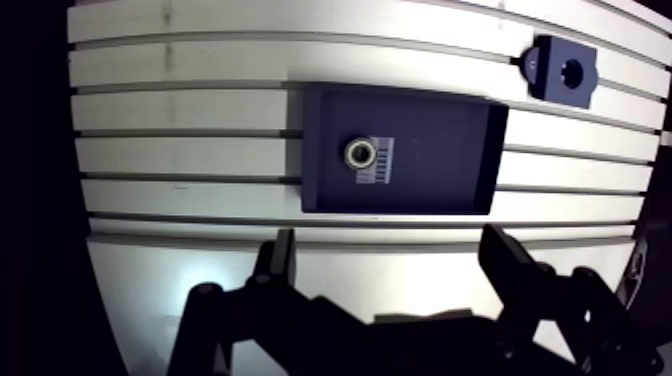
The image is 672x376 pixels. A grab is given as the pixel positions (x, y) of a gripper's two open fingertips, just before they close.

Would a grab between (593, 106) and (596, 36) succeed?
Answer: No

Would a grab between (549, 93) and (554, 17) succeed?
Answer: No

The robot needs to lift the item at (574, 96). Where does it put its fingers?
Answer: [[557, 108], [565, 34]]

